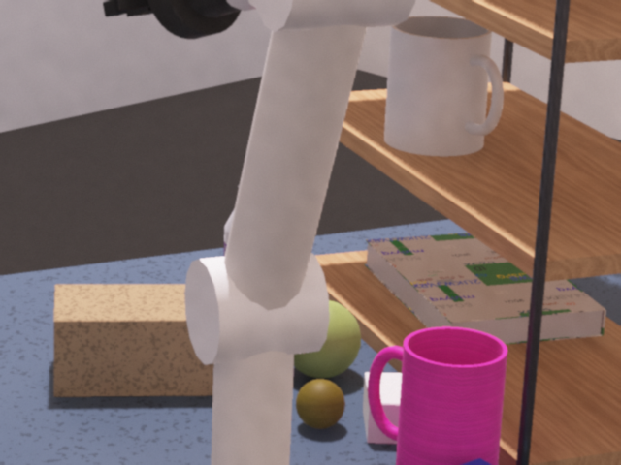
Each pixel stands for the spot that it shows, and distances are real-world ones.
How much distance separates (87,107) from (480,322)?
13.384 feet

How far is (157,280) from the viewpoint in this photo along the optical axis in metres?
1.83

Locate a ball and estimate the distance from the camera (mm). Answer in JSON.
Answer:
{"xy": [320, 404], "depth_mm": 1503}

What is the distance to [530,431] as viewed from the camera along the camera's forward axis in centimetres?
142.7

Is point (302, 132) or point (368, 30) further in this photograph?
point (368, 30)

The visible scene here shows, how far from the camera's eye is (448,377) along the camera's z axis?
1373 mm

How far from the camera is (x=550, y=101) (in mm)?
1343

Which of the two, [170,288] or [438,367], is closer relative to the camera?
[438,367]

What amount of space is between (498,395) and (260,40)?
4.77 metres

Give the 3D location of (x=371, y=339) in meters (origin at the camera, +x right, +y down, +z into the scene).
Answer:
(0.054, 0.095, 1.689)

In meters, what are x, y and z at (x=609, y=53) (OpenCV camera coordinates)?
(0.213, -0.128, 1.352)

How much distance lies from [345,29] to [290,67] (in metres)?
0.04

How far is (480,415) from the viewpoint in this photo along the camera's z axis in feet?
4.55

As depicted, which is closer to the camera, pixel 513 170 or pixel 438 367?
pixel 438 367

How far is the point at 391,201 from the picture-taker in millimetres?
4965

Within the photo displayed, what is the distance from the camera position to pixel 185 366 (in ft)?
5.13

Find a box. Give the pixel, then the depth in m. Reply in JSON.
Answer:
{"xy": [125, 343], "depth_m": 1.552}

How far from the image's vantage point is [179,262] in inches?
73.99

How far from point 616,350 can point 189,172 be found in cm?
351.5
